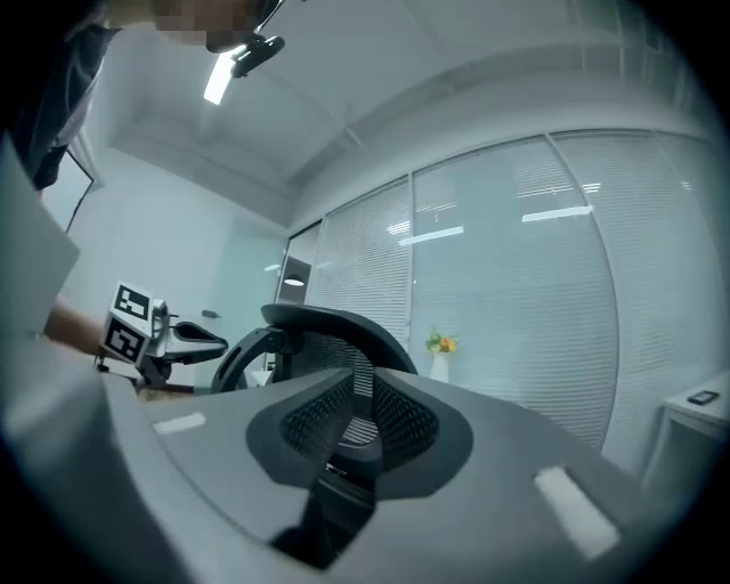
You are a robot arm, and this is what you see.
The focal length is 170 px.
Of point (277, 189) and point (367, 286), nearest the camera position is point (367, 286).
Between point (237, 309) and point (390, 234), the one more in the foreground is point (390, 234).
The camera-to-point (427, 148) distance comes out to 119 cm.
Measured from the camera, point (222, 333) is 172 cm away.
